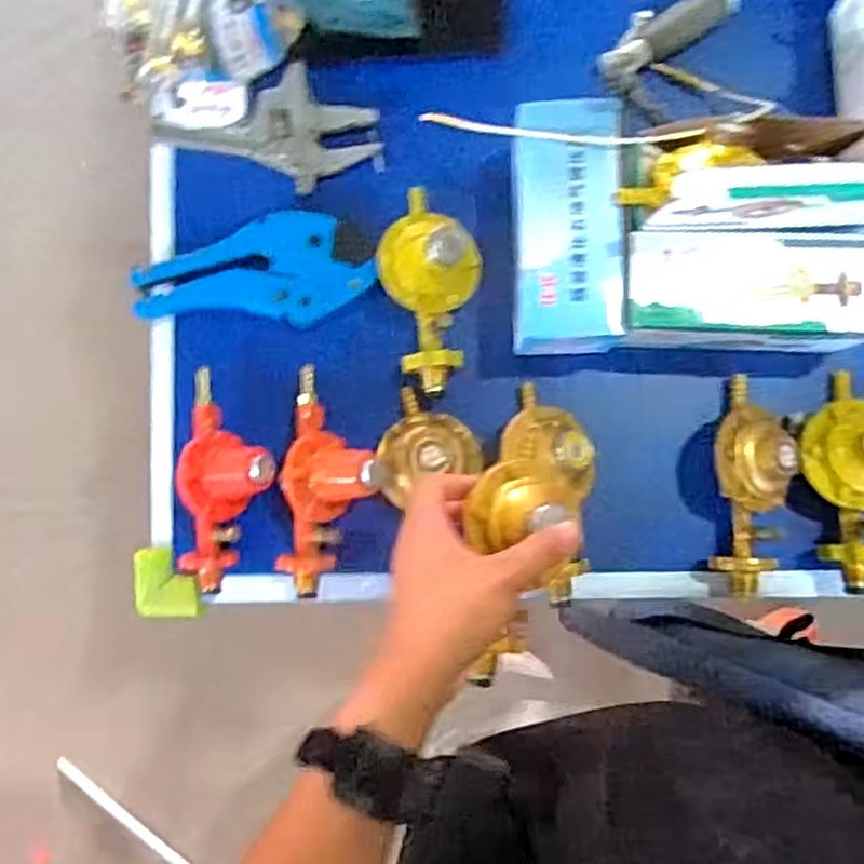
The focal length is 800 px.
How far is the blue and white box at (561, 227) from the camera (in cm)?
62.0
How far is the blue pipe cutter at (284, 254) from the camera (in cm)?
67.6
